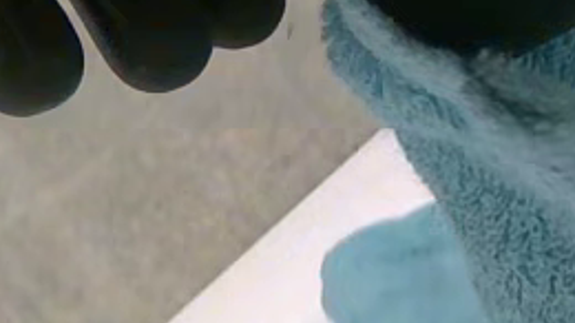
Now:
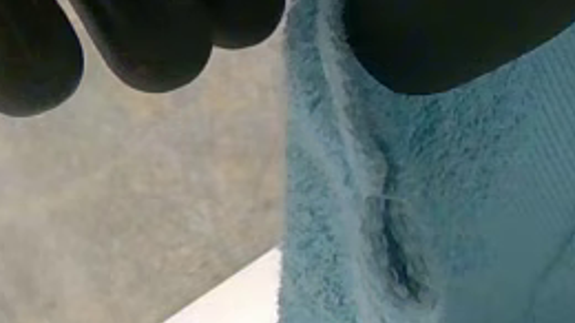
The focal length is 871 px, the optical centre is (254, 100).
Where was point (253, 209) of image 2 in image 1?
[271, 166]
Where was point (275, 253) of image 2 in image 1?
[304, 207]
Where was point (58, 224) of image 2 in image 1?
[72, 212]
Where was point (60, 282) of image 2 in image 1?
[84, 271]
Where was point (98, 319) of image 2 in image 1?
[128, 304]
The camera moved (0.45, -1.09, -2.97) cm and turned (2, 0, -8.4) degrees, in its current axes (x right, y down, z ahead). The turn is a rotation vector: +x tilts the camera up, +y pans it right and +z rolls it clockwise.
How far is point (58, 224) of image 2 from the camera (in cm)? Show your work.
Match in image 1: (72, 212)
Lens distortion: small
With the camera's turn undone = (72, 212) rotated by (-2, 0, 8.4) degrees = (54, 215)
Shift in y = 215 - 224 = -9 px, too small to triangulate
Depth ~ 63.5 cm
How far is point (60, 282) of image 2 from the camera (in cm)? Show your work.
Match in image 1: (84, 271)
Lens distortion: small
With the camera's turn undone = (84, 271) rotated by (-2, 0, 8.4) degrees = (57, 276)
Shift in y = 276 - 282 = -6 px, too small to triangulate
Depth ~ 63.8 cm
